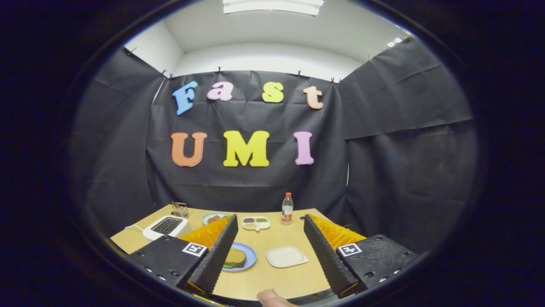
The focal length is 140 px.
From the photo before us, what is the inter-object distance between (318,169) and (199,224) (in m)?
1.011

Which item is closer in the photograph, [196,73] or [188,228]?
[188,228]

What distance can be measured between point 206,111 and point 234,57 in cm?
85.6

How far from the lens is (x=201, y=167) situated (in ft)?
3.131

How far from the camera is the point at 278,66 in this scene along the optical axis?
3.786 feet

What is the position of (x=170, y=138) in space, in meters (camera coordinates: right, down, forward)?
(-0.902, -0.178, 0.892)

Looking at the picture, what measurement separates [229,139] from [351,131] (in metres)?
1.047

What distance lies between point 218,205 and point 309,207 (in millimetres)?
769

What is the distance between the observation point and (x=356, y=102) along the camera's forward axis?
39.35 inches

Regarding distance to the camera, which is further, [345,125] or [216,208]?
[345,125]

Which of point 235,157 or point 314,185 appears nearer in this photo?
point 235,157

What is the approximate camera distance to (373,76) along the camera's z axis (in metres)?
0.733

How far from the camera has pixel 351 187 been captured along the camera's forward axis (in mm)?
1063

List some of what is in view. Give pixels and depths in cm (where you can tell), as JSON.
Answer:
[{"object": "divided dish", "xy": [255, 222], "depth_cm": 70.4}, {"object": "toaster", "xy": [165, 227]}, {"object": "bottle", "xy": [287, 209], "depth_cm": 69.5}, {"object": "blue plate", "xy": [248, 257], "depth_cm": 37.6}, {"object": "white tray", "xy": [287, 256], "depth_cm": 40.2}, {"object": "counter", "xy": [272, 277]}]

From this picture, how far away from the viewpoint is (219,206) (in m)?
0.952

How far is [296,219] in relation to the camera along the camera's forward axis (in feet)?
2.546

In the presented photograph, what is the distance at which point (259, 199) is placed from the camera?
1.031 meters

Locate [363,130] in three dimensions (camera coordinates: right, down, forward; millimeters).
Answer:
(726, -251, 954)
